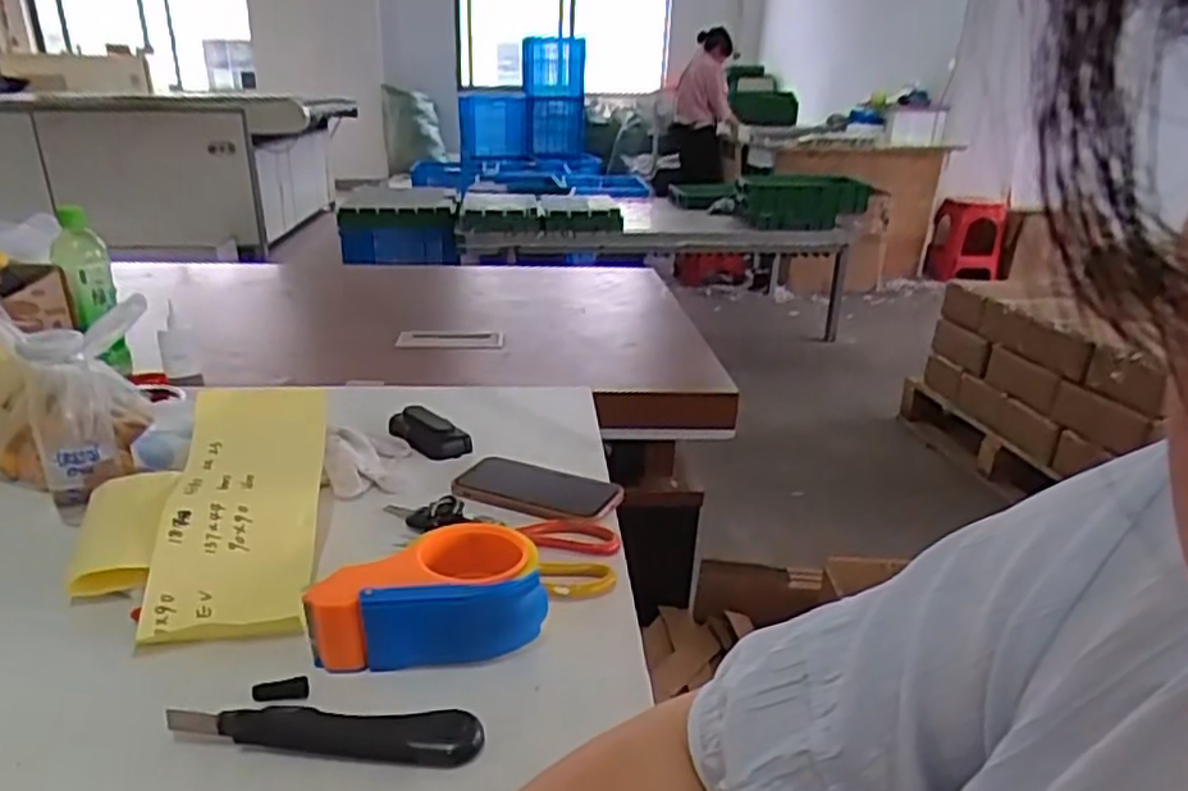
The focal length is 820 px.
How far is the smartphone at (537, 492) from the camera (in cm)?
77.8
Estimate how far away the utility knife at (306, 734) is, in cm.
48.5
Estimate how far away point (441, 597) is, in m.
0.549
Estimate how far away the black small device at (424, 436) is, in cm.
88.4
